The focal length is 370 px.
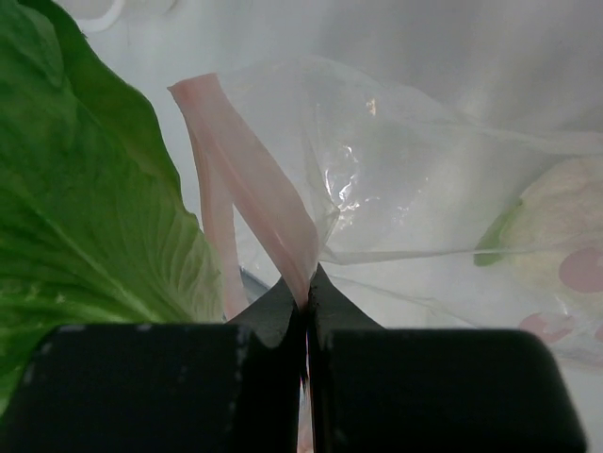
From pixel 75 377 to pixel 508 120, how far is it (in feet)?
1.090

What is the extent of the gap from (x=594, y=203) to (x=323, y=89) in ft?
0.782

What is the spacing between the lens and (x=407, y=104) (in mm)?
320

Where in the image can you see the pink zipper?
[247, 180]

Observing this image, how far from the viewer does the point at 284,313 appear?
0.088m

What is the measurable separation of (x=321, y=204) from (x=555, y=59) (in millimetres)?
215

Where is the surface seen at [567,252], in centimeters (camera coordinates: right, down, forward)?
(21.2, 2.8, 28.4)

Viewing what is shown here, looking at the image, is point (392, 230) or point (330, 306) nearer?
point (330, 306)

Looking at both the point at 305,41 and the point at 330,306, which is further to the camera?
the point at 305,41

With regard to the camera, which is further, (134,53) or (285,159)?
(134,53)

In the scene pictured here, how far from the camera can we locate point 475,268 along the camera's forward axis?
0.334 m

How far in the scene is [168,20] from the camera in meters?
0.428

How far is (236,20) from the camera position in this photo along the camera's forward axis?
384 mm

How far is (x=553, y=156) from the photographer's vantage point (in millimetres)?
279

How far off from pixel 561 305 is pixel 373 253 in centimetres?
16.4

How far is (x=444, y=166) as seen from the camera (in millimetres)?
321

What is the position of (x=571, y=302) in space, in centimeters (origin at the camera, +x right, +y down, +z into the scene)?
(22.3, 7.0, 29.4)

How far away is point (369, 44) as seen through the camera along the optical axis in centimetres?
32.9
